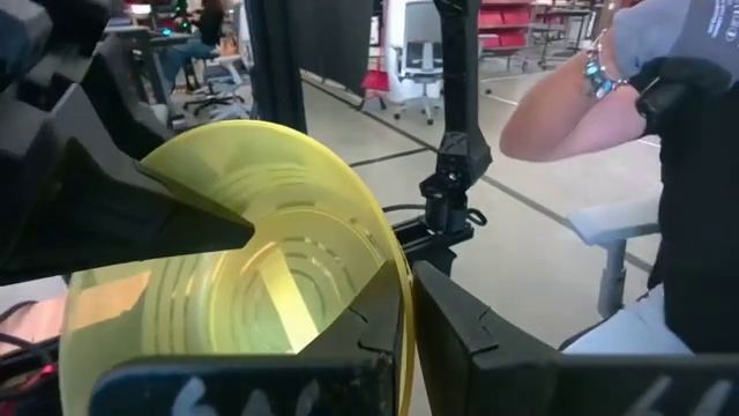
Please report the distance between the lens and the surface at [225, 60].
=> 364.5 cm.
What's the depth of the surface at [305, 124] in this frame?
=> 38.4 cm.
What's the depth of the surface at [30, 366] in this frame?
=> 38.9 cm.
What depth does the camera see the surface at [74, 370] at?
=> 12.8 cm.
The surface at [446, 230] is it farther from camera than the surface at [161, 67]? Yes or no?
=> No.
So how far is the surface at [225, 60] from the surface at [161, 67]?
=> 72.6 cm.
